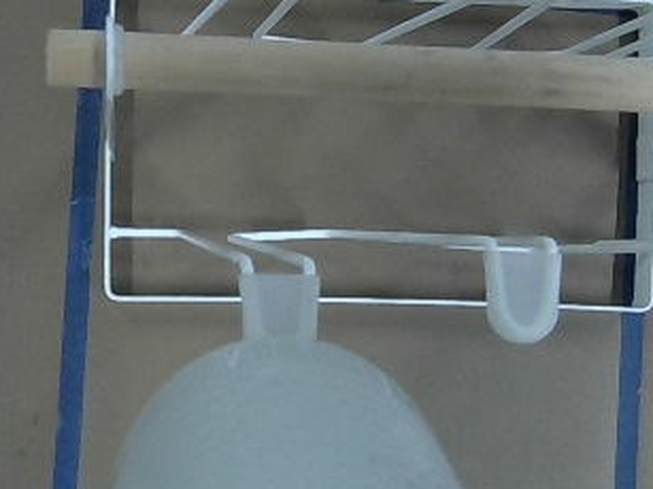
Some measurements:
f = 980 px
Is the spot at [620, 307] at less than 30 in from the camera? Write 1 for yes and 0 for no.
1
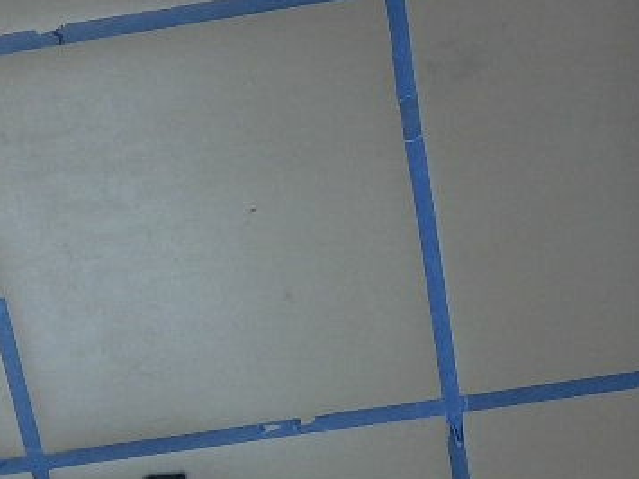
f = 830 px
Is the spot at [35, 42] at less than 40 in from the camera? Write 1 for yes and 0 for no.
1
